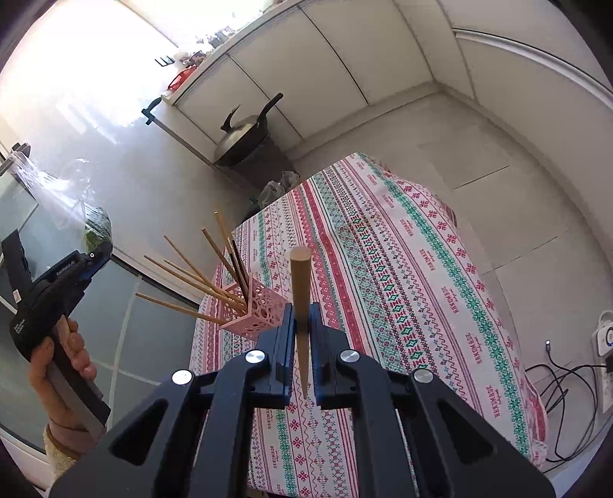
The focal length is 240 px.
Query: Which one is closer up, pixel column 141, row 386 or pixel column 246, row 107?
Result: pixel column 141, row 386
Query: Camera-to-pixel column 423, row 328 range?
Result: 26.2cm
Query: Pixel column 150, row 121 is how far from the camera?
Result: 66.9cm
Query: How far is pixel column 382, row 353 from where the picture was taken?
Result: 27.8cm
Query: Given pixel column 233, row 197 and pixel column 348, row 200, return the one farther from the camera.
Result: pixel column 233, row 197
Query: How far is pixel column 233, row 197 from pixel column 246, row 107?
Result: 48.9cm
